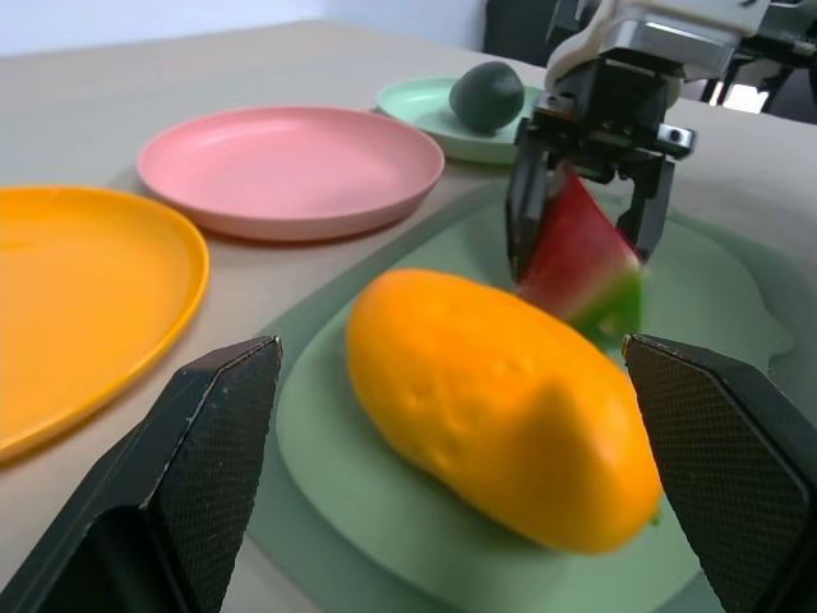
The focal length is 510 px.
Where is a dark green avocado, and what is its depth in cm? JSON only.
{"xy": [488, 97], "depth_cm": 38.7}
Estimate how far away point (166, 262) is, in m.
0.242
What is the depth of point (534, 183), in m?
0.226
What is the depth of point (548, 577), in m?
0.138
